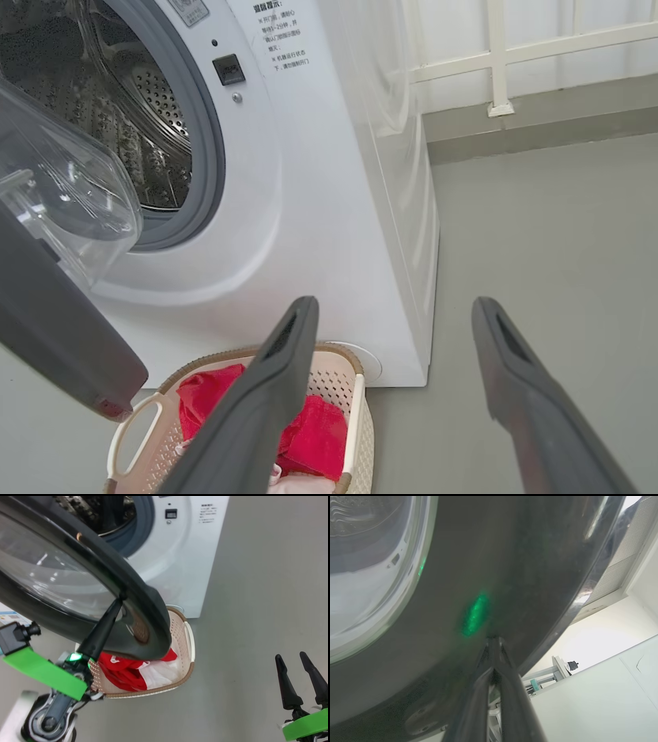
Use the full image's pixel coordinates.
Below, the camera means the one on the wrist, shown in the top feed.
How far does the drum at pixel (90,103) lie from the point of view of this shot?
26.8 inches
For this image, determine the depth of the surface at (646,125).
36.3 inches
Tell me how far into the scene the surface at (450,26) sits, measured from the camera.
41.1 inches
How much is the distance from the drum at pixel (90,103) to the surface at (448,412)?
29.2 inches
